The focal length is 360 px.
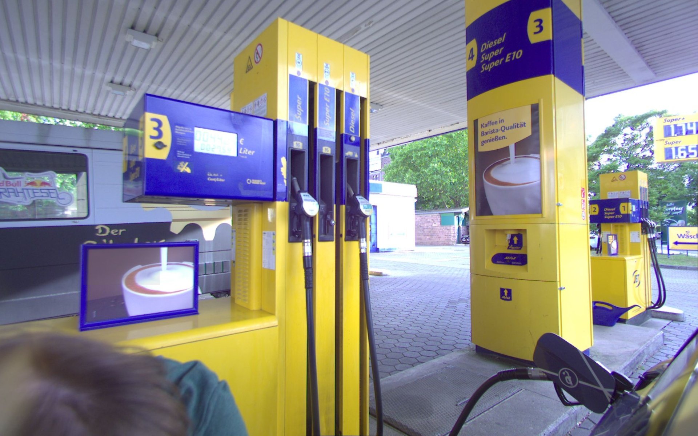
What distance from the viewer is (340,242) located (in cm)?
1057

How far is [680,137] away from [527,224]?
19.0 m

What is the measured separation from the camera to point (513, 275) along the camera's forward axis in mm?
11983

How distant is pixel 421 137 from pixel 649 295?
7695 mm

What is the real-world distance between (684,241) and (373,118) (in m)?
23.9

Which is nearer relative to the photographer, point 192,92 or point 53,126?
point 192,92

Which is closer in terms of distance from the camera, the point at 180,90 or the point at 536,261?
the point at 180,90

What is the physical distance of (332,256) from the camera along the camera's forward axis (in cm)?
1038

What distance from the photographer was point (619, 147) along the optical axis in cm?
2582

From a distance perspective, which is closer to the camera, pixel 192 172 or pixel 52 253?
pixel 192 172

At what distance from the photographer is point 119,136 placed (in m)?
4.69

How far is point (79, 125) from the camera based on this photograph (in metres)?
4.43

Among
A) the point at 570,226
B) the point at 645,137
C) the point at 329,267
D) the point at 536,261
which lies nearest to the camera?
the point at 570,226

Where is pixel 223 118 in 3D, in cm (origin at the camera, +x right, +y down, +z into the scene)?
(-44, -33, 131)

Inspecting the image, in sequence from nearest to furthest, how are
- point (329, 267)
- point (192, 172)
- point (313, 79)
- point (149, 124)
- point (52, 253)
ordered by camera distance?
point (192, 172)
point (149, 124)
point (313, 79)
point (52, 253)
point (329, 267)

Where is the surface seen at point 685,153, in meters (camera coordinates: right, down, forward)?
(15.31, -2.61, 16.17)

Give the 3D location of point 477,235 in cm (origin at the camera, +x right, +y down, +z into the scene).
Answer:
(139, 22, 377)

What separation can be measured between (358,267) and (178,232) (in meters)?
6.74

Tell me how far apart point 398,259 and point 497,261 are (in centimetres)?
475

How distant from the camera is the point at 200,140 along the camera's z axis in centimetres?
149

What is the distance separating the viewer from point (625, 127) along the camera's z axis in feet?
72.9

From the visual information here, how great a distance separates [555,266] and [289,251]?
521 inches

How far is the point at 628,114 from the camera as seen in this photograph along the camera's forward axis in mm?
22987
